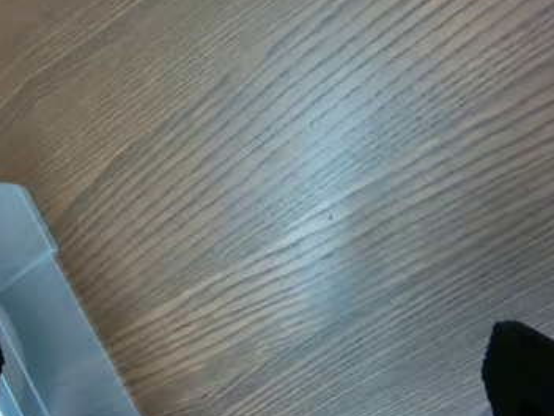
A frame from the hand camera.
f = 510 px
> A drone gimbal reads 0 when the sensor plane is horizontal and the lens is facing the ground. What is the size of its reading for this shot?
approx. 13°
